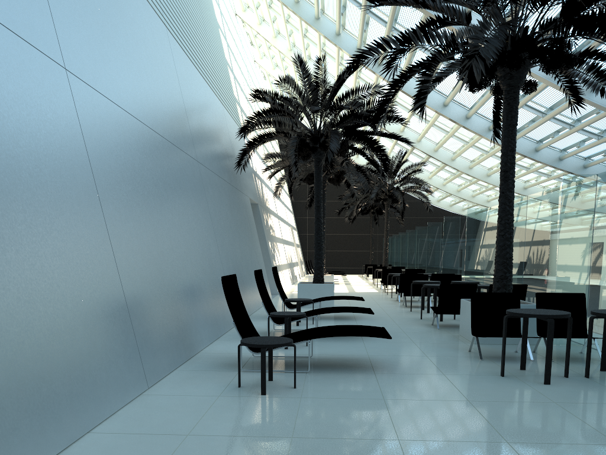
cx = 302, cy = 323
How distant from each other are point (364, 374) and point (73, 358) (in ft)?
10.9

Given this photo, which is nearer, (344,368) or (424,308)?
(344,368)

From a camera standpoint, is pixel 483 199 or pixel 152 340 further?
pixel 483 199

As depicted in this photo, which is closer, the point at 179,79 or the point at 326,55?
the point at 179,79

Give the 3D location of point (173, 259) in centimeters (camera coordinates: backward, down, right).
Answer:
(-720, -90, -181)

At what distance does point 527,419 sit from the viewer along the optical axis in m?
4.47

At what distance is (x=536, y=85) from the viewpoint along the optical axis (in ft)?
28.4

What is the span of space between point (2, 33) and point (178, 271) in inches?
144

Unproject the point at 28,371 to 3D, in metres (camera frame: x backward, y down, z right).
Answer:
(-3.51, 0.32, -1.87)

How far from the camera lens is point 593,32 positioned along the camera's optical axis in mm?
7152

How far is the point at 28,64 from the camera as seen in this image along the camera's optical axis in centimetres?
436

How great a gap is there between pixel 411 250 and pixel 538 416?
827 inches

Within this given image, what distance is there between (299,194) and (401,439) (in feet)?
118

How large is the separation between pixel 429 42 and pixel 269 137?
20.7ft

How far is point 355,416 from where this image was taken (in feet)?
14.9

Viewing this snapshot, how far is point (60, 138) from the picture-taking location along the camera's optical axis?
4652 millimetres

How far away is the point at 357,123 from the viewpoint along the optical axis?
45.8ft

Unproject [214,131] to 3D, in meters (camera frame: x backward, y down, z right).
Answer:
(-12.54, -4.66, -2.15)

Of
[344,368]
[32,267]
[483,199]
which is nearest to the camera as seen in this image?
[32,267]

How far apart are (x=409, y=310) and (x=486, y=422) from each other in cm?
925

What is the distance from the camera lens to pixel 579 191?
7901 millimetres

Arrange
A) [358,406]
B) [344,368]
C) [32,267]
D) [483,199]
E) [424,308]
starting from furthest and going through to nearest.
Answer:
[483,199] → [424,308] → [344,368] → [358,406] → [32,267]

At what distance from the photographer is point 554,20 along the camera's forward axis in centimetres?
866
